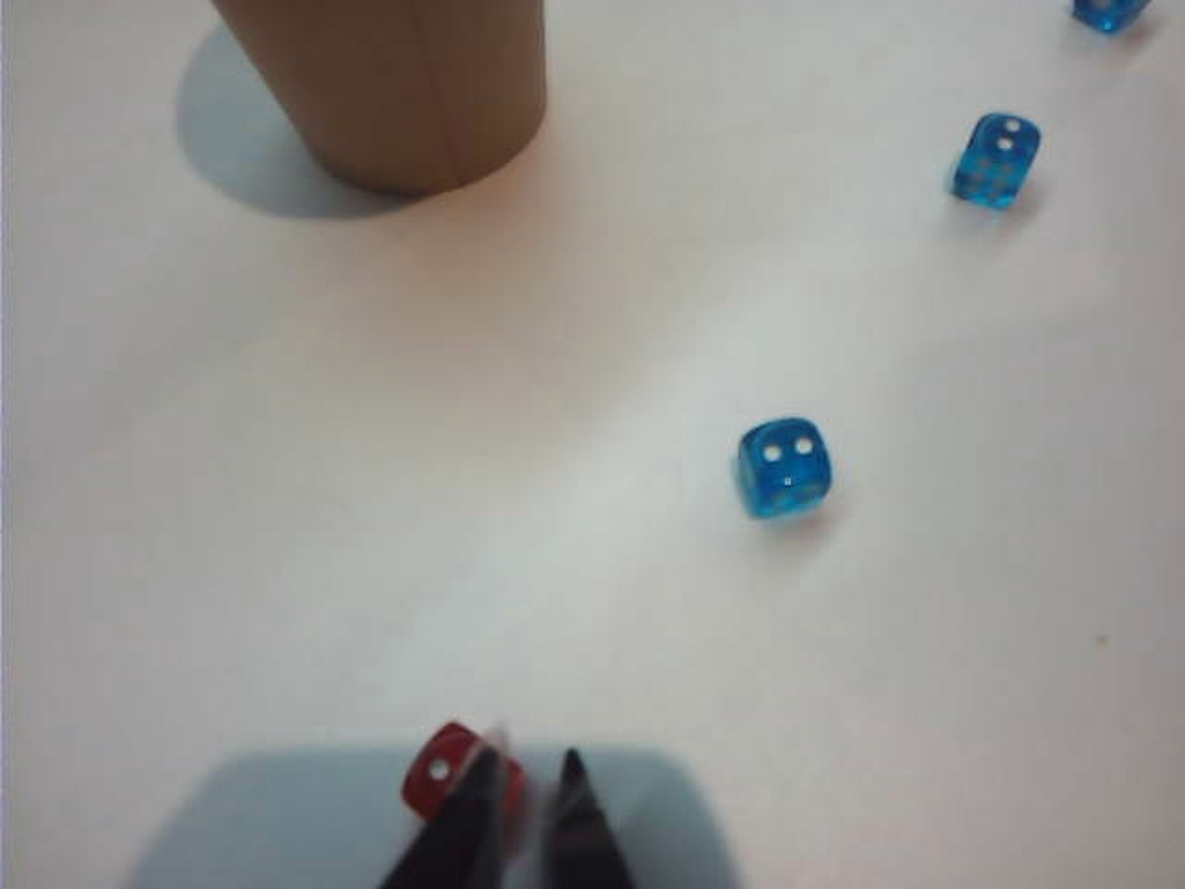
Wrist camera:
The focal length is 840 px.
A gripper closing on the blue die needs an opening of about 1.4cm.
